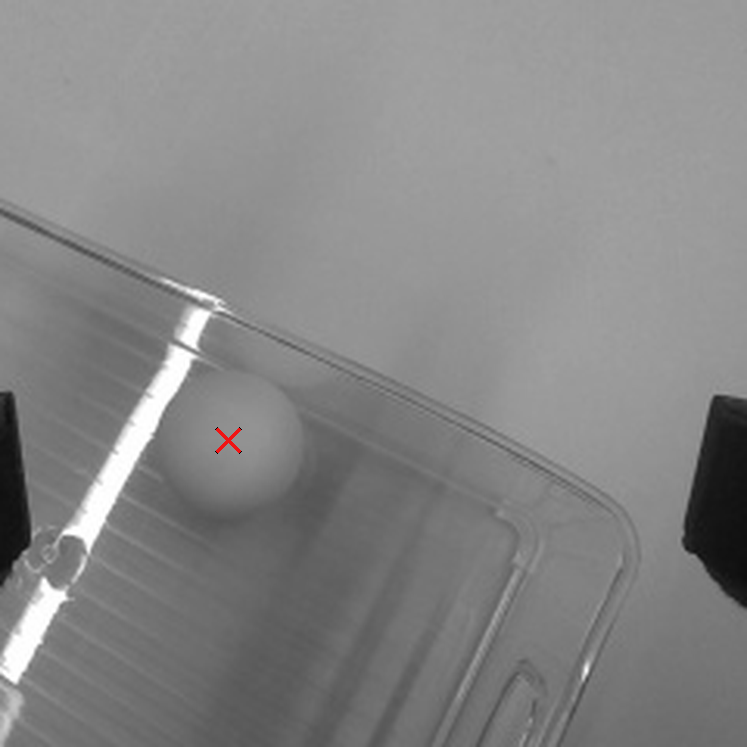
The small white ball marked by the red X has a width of 4.0cm.
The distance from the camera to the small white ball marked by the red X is 18.2cm.
